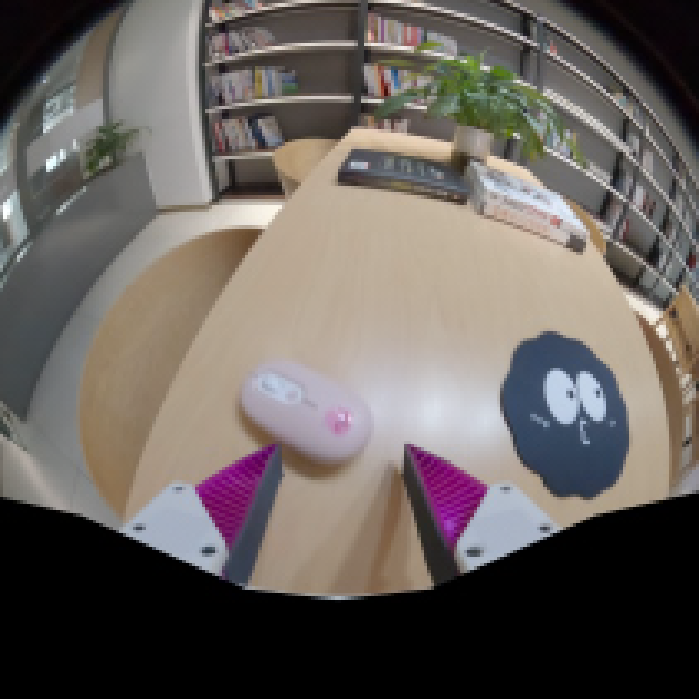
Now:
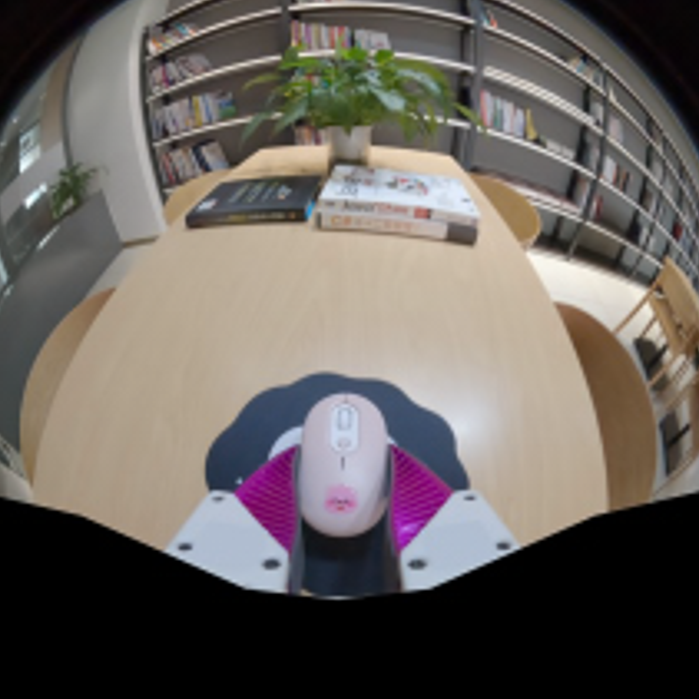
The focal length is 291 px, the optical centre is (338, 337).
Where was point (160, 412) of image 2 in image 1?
[429, 362]
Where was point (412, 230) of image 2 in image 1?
[547, 233]
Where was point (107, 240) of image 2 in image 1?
[142, 204]
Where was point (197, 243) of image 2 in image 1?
[363, 200]
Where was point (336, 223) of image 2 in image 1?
[496, 213]
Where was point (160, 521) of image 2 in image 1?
hidden
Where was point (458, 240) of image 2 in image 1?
[572, 248]
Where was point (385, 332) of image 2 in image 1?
[567, 309]
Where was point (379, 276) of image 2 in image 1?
[544, 265]
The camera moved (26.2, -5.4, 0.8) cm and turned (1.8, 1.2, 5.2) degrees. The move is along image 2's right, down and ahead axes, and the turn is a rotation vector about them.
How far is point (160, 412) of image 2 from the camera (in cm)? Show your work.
In image 1: (429, 362)
Lens distortion: too large to triangulate
Estimated depth ≈ 24.9 cm
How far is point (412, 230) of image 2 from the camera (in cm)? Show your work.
In image 1: (547, 233)
Lens distortion: too large to triangulate
Estimated depth ≈ 43.5 cm
